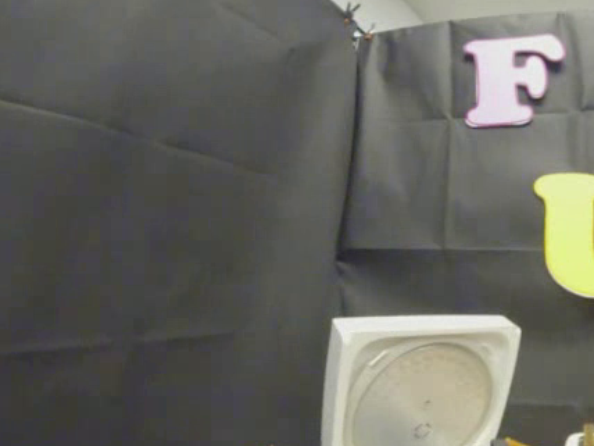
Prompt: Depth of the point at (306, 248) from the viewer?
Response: Approximately 112.9 cm.

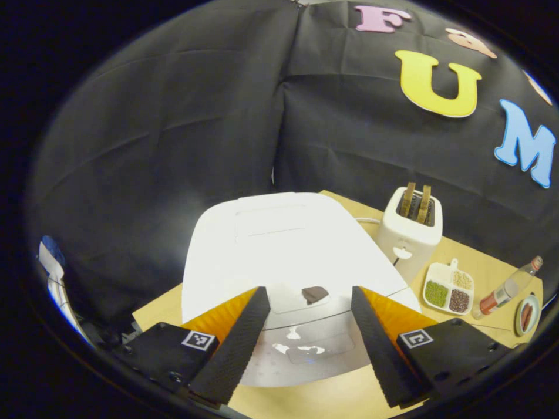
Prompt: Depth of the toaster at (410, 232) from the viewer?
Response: Approximately 29.8 cm.

